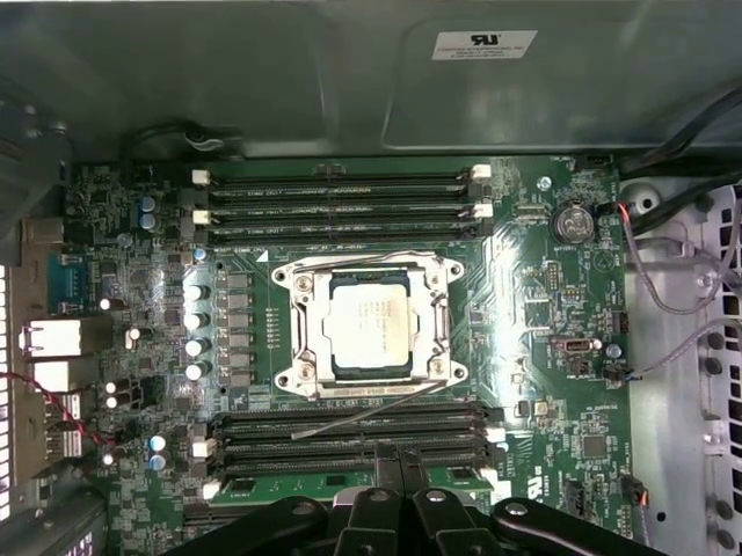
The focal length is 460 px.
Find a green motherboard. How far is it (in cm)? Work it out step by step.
Location: (199, 240)
Opposite edges: (100, 359), (625, 343)
Size in the image = sqrt((625 - 100)^2 + (359 - 343)^2) = 525 px
True size ≈ 28.5 cm
Depth = focal length * true size / size in the image = 460 * 28.5 / 525 = 25.0 cm
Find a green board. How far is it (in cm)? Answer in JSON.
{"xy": [531, 292], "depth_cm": 25.2}
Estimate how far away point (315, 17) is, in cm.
12.9
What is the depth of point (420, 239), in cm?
24.8
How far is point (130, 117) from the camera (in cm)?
19.3
